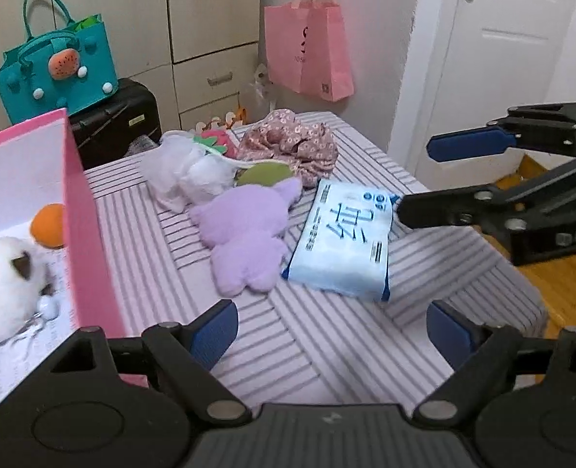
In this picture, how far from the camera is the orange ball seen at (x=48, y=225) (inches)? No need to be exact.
11 in.
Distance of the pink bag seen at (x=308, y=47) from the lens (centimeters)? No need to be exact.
90 cm.
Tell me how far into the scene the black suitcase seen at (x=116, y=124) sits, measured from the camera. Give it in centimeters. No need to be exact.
81 cm.
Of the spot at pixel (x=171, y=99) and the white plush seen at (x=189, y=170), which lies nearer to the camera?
The white plush seen at (x=189, y=170).
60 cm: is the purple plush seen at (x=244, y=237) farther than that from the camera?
No.
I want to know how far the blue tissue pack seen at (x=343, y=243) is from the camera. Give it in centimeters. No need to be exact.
30 cm.
